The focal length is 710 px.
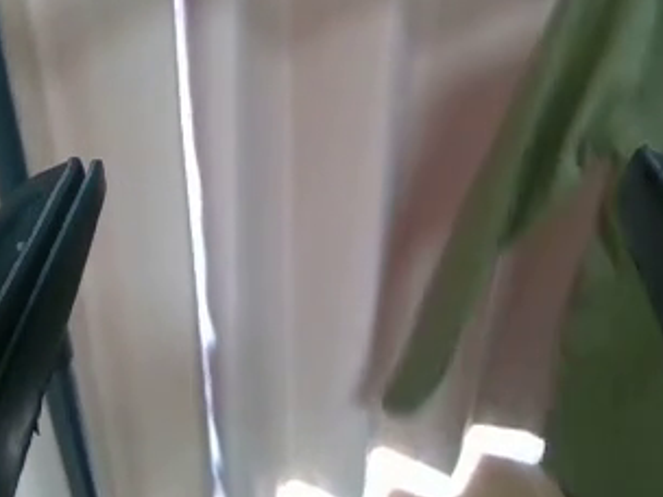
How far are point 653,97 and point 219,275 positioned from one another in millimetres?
452

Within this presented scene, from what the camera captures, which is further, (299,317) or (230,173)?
(299,317)

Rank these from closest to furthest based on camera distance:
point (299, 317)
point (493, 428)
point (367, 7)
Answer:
1. point (367, 7)
2. point (299, 317)
3. point (493, 428)

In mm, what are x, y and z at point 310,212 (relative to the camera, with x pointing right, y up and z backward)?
(-24, 42, -795)

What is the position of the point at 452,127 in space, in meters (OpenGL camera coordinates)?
(0.135, 0.138, -0.791)

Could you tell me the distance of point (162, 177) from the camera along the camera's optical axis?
0.658m

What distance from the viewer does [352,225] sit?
805 mm

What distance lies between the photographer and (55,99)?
2.008ft

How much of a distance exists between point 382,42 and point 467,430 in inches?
30.97

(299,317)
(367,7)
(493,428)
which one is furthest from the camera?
(493,428)

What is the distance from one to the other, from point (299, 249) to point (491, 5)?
34.1 centimetres

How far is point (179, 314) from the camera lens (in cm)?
77.7

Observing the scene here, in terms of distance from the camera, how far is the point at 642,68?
48.3cm

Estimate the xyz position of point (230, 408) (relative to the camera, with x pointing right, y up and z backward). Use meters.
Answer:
(-0.130, -0.203, -0.913)

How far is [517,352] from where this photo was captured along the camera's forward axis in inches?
43.15

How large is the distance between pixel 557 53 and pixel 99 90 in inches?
14.84

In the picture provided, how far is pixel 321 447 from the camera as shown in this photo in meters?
1.087

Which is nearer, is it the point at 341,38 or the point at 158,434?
the point at 341,38

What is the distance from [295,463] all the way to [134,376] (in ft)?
1.182

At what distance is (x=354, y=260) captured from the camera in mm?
839

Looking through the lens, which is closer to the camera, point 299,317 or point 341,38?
point 341,38

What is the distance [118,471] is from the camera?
39.07 inches

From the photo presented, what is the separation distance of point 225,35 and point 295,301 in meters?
0.397
